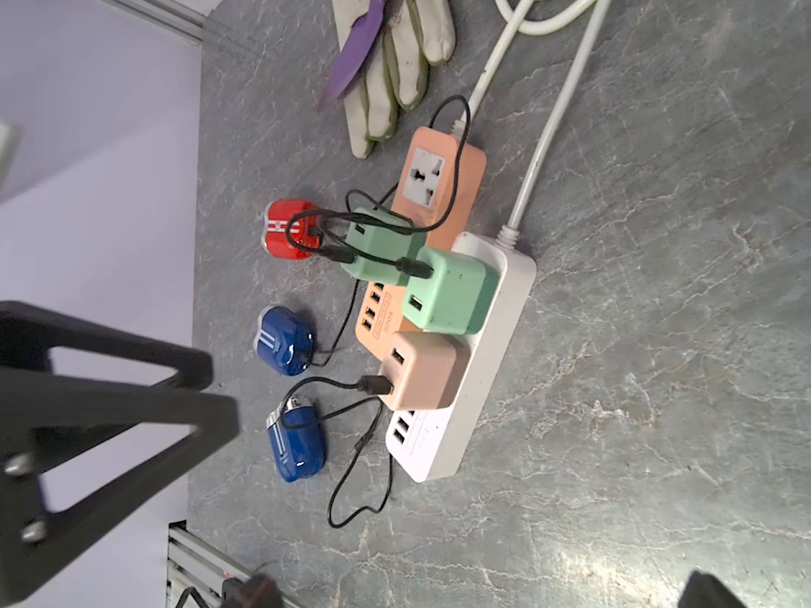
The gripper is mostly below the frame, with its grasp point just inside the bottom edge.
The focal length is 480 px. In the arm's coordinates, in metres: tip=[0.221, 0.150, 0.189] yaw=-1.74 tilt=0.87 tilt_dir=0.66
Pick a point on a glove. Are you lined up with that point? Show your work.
Glove: pixel (417, 34)
Spot straight below the gripper: (729, 469)
Offset right in the picture ≈ -0.217 m
Offset up in the picture ≈ 0.296 m
Picture right, in the arm's axes = (cos(yaw), sin(yaw)) = (cos(-1.74), sin(-1.74)) = (-0.168, -0.986)
Picture up, in the arm's axes = (-sin(yaw), cos(yaw)) = (0.986, -0.168)
Move = offset right * picture right + offset up * picture up = -0.217 * (-0.168, -0.986) + 0.296 * (0.986, -0.168) = (0.328, 0.164) m
New position = tip + move = (0.221, 0.150) + (0.328, 0.164) = (0.549, 0.314) m
Distance to move = sqrt(0.328^2 + 0.164^2) = 0.367 m
Lined up (within 0.02 m)? 0.367 >= 0.02, so no
